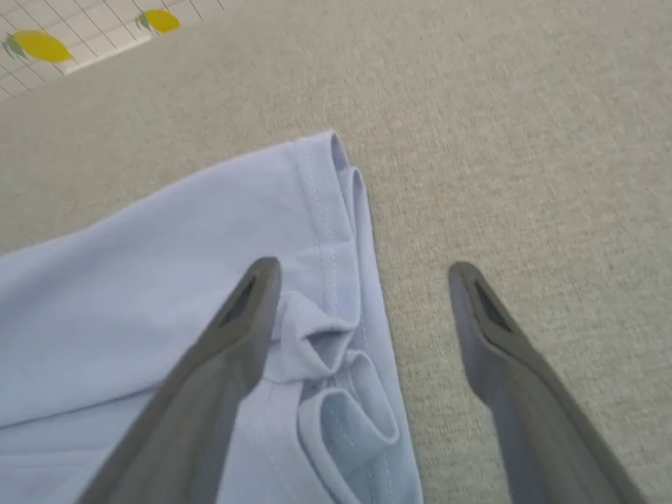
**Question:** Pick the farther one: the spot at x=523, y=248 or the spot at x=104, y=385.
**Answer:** spot at x=104, y=385

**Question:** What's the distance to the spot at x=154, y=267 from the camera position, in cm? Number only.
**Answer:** 20.0

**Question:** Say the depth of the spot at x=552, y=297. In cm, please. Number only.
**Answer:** 15.2

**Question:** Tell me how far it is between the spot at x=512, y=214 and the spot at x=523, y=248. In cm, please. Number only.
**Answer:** 1.6

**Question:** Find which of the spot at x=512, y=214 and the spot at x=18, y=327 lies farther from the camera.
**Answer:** spot at x=18, y=327

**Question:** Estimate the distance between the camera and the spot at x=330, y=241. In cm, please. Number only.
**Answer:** 17.7

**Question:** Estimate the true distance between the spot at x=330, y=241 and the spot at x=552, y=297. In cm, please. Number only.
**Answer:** 8.6

